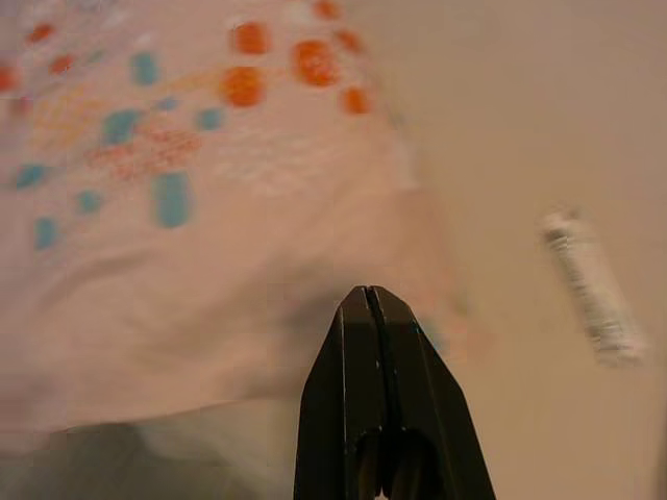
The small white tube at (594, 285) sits 38.6 centimeters from the camera.
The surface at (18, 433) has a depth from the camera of 26.4 centimeters.
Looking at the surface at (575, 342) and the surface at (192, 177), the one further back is the surface at (575, 342).
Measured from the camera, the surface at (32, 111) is 30.7 centimeters away.
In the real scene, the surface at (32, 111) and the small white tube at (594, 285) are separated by 48.9 centimeters, point to point.
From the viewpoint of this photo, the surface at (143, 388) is 25.8 centimeters away.
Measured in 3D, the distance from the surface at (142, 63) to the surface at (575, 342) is 41.4 centimeters.
